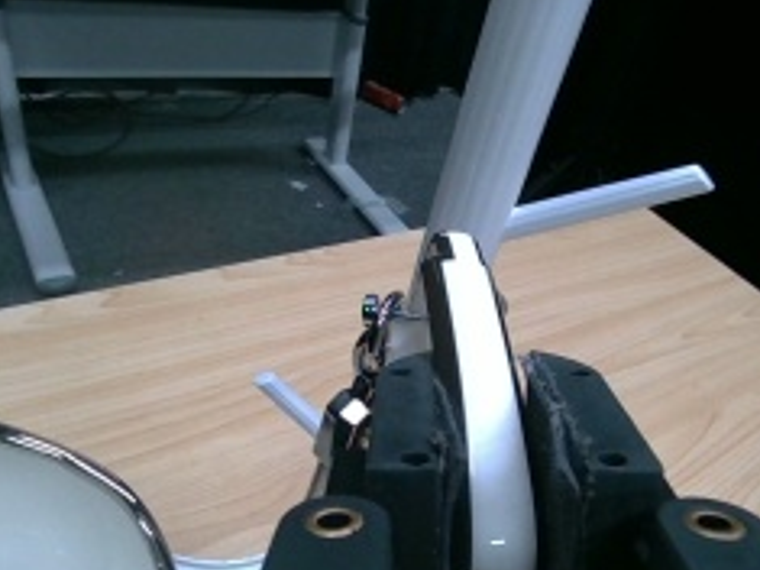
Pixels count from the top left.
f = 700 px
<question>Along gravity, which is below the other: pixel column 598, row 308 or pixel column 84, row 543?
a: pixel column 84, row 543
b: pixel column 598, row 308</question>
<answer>b</answer>
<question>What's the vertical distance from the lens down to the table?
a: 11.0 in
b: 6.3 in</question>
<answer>a</answer>
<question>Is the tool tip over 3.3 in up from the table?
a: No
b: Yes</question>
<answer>b</answer>
